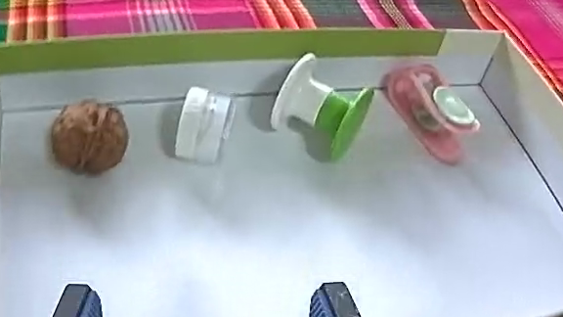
### The location of the walnut at (89, 138): how do I move the small white jar at (205, 123) there, using the camera's left/right, up/down and forward/back? Use centimetres.
left by 4.2 cm / down by 0.5 cm / back by 0.7 cm

### Which lateral direction should the pink case at (433, 112) be displaced in so that it is horizontally centred in the frame, the camera remaining stationary?
left

### To end up at the walnut, should the green-and-white spool be nudged left or right?
left

### Is the walnut too wide for a 1 cm grip? Yes or no?
yes

